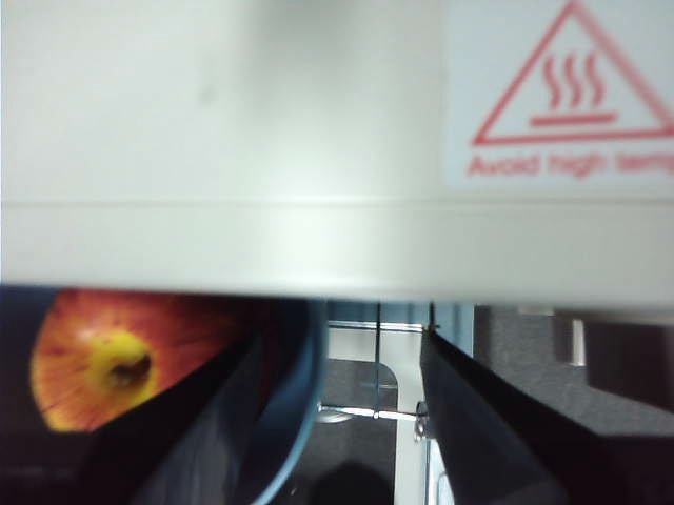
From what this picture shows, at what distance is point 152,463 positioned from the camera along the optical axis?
0.07 m

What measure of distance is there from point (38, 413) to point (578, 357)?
18.6cm

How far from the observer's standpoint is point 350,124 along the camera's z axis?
2.36 inches

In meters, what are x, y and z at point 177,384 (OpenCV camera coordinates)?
(-0.034, 0.027, 0.096)

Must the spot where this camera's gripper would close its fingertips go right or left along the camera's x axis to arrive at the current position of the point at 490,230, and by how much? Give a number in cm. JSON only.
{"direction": "right", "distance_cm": 1.7}

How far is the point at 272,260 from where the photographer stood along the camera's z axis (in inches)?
2.48

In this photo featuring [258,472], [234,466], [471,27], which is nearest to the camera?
[471,27]

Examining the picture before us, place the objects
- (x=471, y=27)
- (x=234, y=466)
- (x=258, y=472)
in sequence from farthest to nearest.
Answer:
1. (x=258, y=472)
2. (x=234, y=466)
3. (x=471, y=27)

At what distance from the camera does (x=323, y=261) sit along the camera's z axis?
2.41 inches

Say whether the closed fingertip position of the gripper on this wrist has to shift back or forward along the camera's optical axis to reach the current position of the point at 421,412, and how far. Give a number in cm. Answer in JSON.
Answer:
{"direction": "forward", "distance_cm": 11.8}

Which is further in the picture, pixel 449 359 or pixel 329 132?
pixel 449 359

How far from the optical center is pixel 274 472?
0.13 metres

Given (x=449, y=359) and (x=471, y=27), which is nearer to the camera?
(x=471, y=27)

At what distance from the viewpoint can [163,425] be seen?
0.08 meters

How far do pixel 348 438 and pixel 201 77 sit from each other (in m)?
0.24

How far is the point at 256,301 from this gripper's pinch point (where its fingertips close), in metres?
0.03

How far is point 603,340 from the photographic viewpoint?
0.10 m

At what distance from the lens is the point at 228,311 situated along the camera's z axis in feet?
0.44

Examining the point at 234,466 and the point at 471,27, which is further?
the point at 234,466

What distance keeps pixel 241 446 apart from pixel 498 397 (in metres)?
0.06

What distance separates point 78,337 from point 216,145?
0.321 ft

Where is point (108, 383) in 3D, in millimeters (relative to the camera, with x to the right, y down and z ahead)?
(-67, 38, 135)

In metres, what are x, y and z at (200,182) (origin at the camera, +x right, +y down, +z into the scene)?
(-0.020, -0.009, 0.066)

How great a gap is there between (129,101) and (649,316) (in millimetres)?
94

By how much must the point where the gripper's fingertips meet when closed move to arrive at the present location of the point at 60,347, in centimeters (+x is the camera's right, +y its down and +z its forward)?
(-8.0, 0.2, 0.1)

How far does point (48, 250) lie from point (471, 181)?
0.204 ft

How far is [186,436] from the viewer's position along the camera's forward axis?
7.9cm
